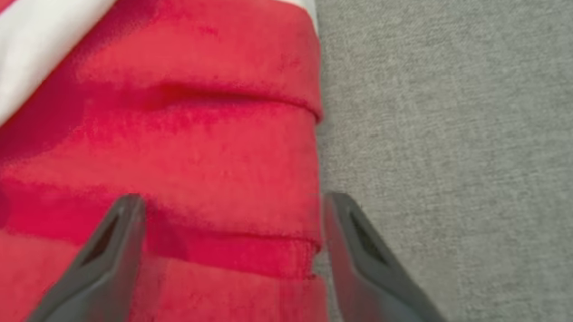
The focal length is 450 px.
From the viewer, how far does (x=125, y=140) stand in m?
0.117

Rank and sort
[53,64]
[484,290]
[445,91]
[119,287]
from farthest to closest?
[445,91]
[484,290]
[53,64]
[119,287]

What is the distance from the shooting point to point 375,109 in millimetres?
150

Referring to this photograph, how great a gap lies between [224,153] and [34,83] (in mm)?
51

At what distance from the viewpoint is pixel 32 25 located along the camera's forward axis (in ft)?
0.338

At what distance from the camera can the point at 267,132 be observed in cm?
12.2

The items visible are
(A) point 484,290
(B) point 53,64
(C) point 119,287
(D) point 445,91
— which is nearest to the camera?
(C) point 119,287

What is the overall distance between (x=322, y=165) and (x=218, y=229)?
0.047 meters

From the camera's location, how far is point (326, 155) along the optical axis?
0.146 meters

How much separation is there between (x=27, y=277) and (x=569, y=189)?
5.71 inches

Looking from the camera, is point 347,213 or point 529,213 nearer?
point 347,213

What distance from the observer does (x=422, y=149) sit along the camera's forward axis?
0.471ft

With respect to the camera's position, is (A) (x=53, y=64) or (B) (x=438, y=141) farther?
(B) (x=438, y=141)

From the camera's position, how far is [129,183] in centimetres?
11.1

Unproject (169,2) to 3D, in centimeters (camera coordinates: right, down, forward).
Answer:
(-3.2, -4.4, 12.2)

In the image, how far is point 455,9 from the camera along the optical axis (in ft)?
0.531

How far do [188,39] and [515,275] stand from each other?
0.357ft

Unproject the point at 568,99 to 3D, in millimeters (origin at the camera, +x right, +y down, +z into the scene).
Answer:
(82, -18, 145)

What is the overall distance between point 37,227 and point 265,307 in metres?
0.064

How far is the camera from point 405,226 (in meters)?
0.136

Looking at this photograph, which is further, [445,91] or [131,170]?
[445,91]

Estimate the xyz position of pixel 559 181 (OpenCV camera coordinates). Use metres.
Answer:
(0.076, 0.006, 0.136)

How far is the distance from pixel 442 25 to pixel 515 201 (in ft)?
0.206
